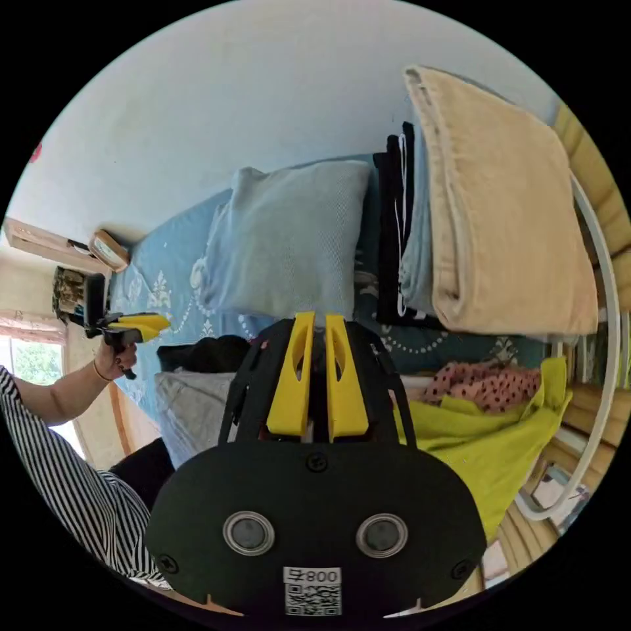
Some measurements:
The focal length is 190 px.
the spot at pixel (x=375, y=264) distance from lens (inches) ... 12
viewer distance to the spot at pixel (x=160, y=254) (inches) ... 22
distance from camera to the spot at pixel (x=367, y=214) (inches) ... 12
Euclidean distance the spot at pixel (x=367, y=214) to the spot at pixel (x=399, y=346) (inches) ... 10
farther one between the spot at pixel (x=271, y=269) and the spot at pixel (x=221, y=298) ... spot at pixel (x=221, y=298)
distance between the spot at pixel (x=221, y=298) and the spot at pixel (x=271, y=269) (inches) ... 5
